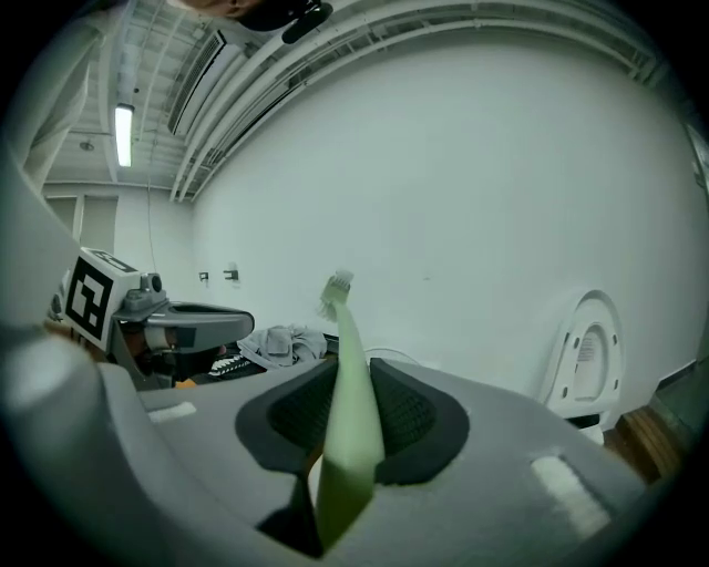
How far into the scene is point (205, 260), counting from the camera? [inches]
About 75.6 inches
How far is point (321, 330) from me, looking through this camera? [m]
About 0.966 metres
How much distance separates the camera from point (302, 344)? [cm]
About 73.5 centimetres
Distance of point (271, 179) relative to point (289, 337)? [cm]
About 109.9 centimetres
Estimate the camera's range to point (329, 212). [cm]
About 85.5 centimetres
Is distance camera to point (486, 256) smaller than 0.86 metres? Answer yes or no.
Yes
